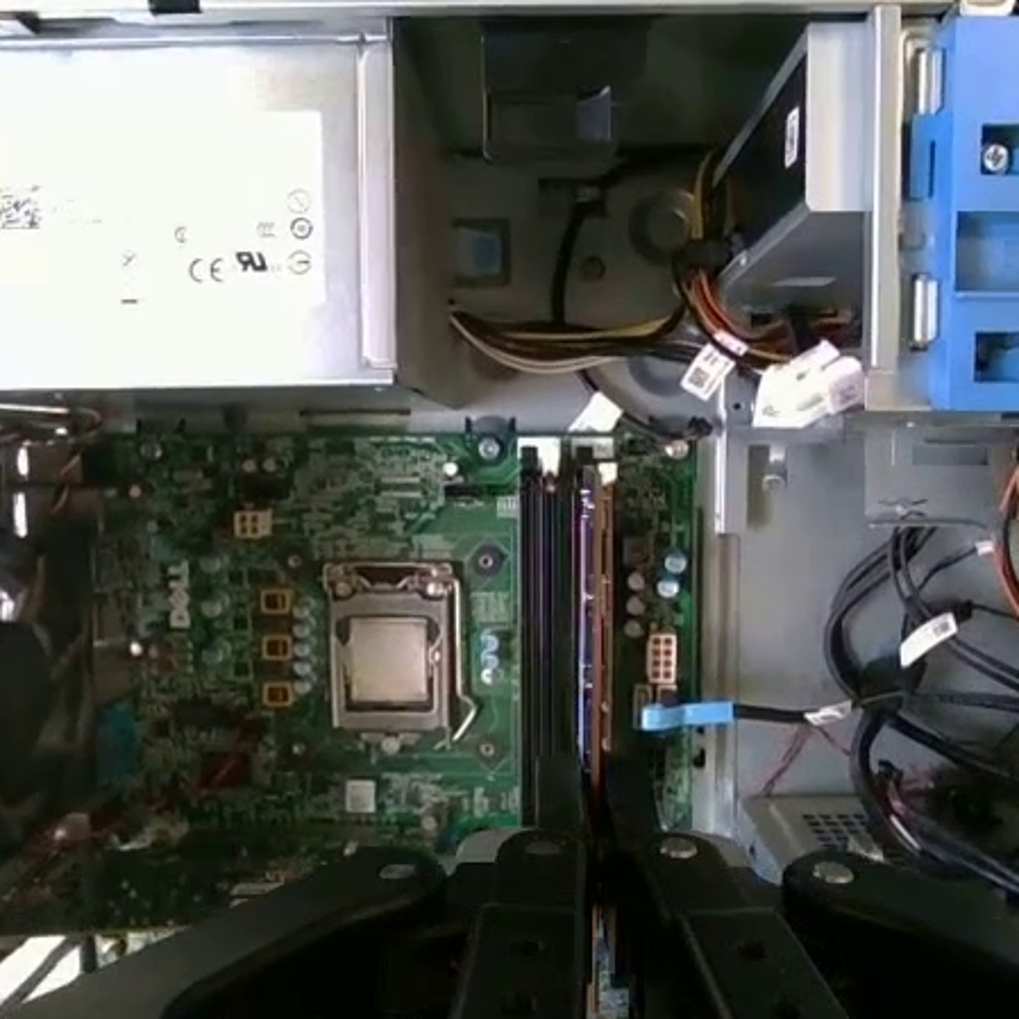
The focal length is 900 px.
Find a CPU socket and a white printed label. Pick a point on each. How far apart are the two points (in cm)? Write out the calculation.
CPU socket: at (396, 636), depth ~ 34.8 cm
White printed label: at (940, 627), depth ~ 32.4 cm
Difference in the image plane ~ 20.1 cm
Depth difference = 34.8 - 32.4 = 2.4 cm
Total distance = sqrt(difference in the image plane**2 + depth difference**2) = sqrt(20.1**2 + 2.4**2) = 20.2 cm
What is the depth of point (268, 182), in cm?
20.1
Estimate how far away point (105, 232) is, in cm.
20.3
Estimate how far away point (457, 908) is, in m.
0.108
